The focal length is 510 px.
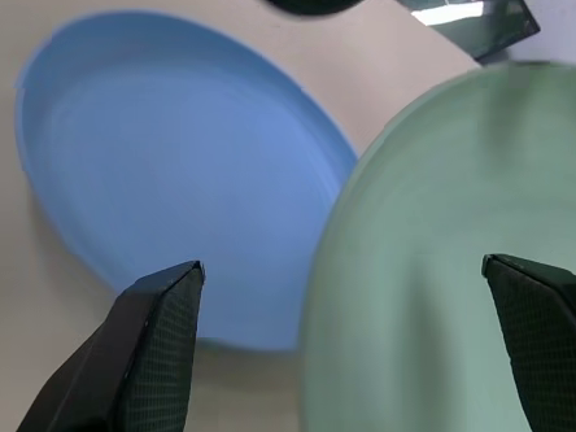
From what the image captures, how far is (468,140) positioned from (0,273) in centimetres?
16.1

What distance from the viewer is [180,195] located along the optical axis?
241 mm

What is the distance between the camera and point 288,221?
27.6 cm

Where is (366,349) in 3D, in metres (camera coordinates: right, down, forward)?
(0.020, 0.034, 0.128)

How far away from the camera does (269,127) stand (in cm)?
31.0

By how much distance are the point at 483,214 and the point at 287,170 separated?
6.19 inches

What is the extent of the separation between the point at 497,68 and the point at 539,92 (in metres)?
0.018

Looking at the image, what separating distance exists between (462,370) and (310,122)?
0.719ft

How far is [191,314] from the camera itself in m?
0.095

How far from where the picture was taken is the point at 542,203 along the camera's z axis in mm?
167

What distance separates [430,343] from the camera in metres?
0.140

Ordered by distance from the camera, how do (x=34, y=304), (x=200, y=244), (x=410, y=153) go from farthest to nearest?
(x=200, y=244) > (x=34, y=304) > (x=410, y=153)

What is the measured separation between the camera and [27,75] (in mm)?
206

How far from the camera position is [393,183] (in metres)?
0.137

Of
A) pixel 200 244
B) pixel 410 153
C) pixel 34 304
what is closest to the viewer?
pixel 410 153

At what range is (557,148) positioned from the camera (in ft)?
0.539

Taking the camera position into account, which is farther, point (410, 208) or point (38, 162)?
point (38, 162)

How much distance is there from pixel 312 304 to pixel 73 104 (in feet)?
0.530

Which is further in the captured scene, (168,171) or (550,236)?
(168,171)

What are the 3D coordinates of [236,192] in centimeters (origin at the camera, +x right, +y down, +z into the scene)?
(-2.6, -1.2, 26.6)

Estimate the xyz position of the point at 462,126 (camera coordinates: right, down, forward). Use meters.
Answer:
(0.050, -0.026, 0.148)

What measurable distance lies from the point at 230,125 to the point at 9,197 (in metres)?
0.129

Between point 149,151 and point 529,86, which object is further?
point 149,151
